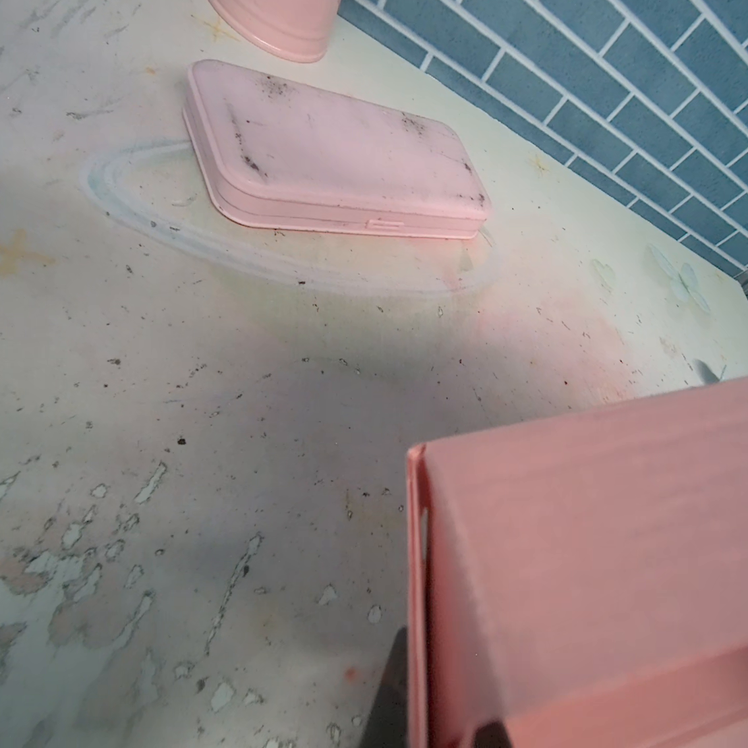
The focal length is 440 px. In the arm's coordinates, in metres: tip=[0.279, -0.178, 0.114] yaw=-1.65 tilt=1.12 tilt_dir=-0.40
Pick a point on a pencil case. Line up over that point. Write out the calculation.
Pencil case: at (333, 155)
Spot straight below the gripper: (269, 665)
Error right in the image: about -0.016 m, after correcting for the viewing angle (in raw pixels, the point is right of the landing spot)
Error up in the image: about 0.250 m
Image right, in the arm's axes = (cos(yaw), sin(yaw)) = (cos(-1.65), sin(-1.65)) = (-0.079, -0.997)
Image up, in the arm's axes = (-sin(yaw), cos(yaw)) = (0.997, -0.079)
Move = error right * image right + error up * image up = -0.016 * (-0.079, -0.997) + 0.250 * (0.997, -0.079) = (0.251, -0.004) m
Target = tip + move = (0.279, -0.178) + (0.251, -0.004) = (0.530, -0.182) m
Length of the move = sqrt(0.251^2 + (-0.004)^2) = 0.251 m
Already lined up (within 0.02 m)? 0.251 >= 0.02, so no
